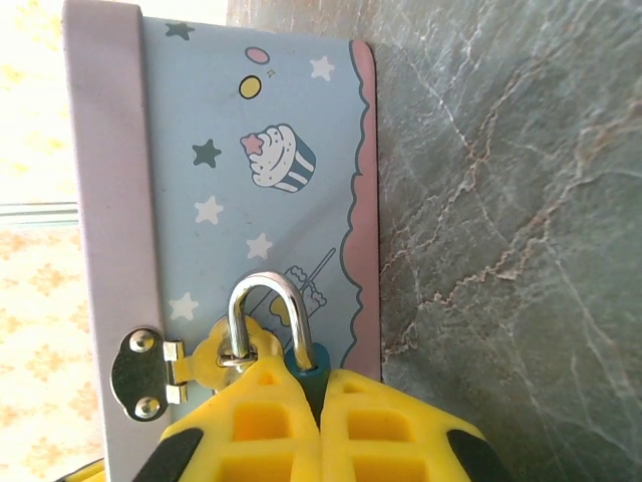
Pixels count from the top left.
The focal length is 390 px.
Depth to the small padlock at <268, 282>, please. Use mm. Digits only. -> 92
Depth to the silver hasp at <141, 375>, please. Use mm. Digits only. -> 93
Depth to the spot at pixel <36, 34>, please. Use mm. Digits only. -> 365
